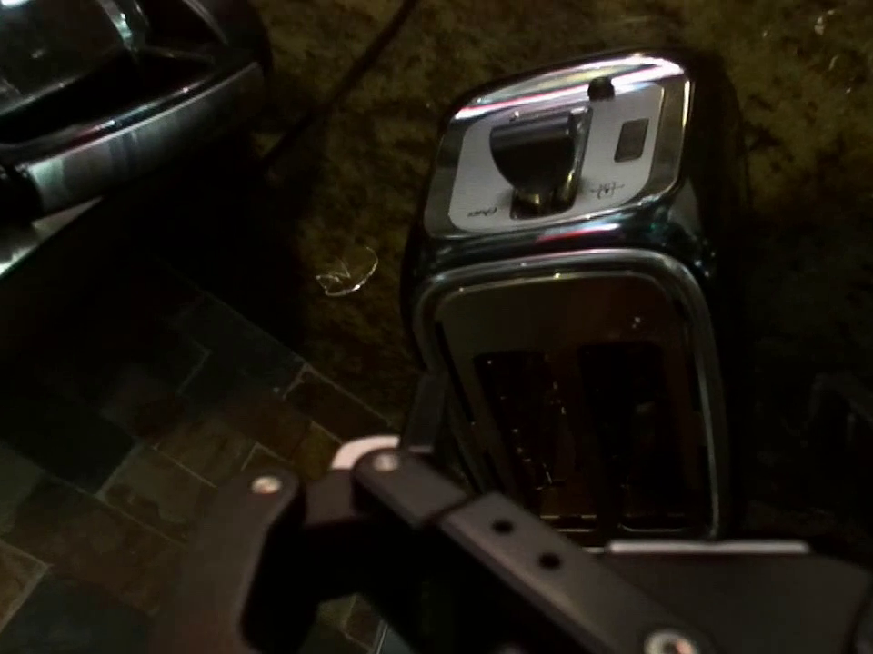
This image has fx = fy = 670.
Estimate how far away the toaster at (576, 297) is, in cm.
28.5
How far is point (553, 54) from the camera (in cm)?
39.1
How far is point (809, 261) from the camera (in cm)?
44.7
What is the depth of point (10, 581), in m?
0.385
